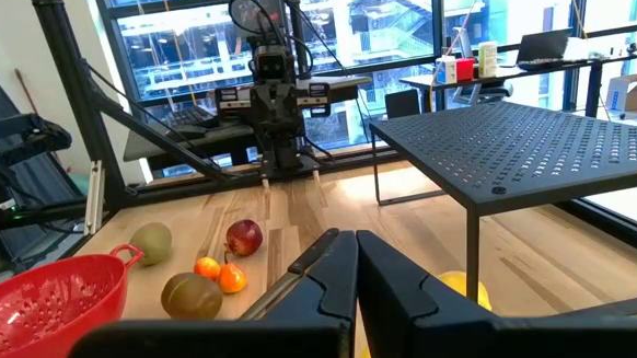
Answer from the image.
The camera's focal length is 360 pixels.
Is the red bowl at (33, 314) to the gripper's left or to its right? Left
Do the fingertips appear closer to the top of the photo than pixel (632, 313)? Yes
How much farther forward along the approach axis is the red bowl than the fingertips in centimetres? 18.9 cm
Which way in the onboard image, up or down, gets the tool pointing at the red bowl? Down
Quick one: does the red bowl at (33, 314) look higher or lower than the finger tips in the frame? Lower
